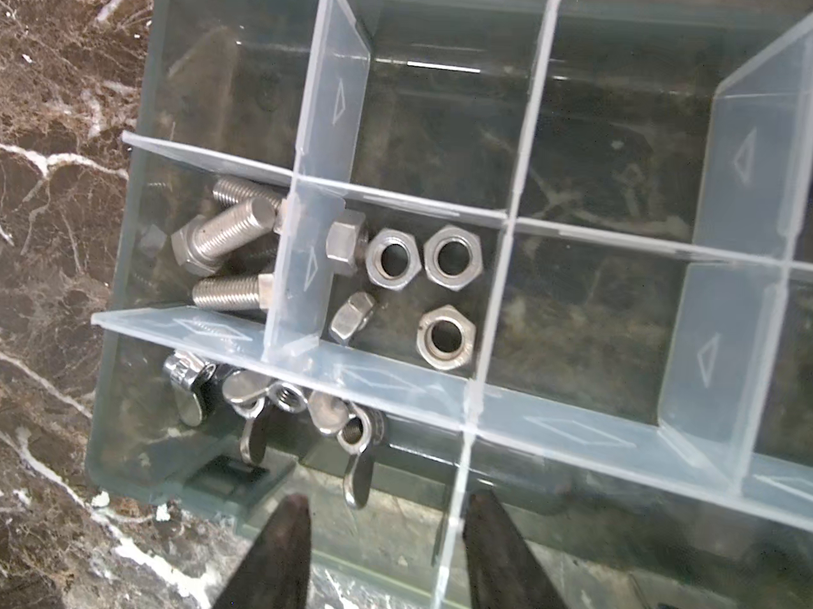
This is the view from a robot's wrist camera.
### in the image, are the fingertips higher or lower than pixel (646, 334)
Lower

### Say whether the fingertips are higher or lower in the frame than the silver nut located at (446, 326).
Lower

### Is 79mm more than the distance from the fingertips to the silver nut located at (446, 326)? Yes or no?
No

